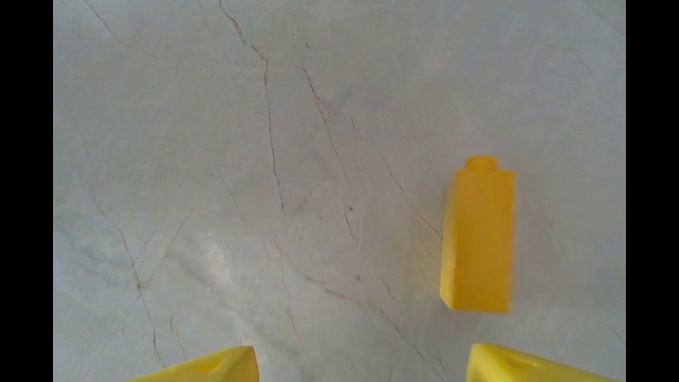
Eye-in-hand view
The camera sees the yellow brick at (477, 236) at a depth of 10 cm.
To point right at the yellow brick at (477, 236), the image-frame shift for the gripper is up.
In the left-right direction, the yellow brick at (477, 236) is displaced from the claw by 3 cm to the right.
